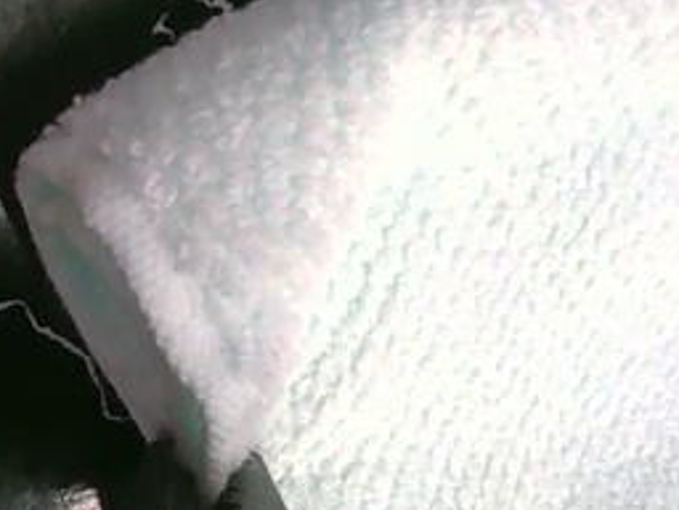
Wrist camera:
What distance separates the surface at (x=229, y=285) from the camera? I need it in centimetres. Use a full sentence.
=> Measured from the camera, the surface at (x=229, y=285) is 11.7 centimetres away.
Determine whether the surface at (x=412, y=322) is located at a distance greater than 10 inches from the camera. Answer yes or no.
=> No
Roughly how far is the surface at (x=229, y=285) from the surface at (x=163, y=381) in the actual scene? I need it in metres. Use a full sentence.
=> The real-world distance between the surface at (x=229, y=285) and the surface at (x=163, y=381) is approximately 0.014 metres.
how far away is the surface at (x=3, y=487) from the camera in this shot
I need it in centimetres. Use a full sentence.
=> The surface at (x=3, y=487) sits 13.3 centimetres from the camera.
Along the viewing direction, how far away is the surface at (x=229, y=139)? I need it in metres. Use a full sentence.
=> The surface at (x=229, y=139) appears at a camera distance of 0.115 metres.
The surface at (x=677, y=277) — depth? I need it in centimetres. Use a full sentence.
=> Looking through the camera, the surface at (x=677, y=277) is about 18.2 centimetres away.
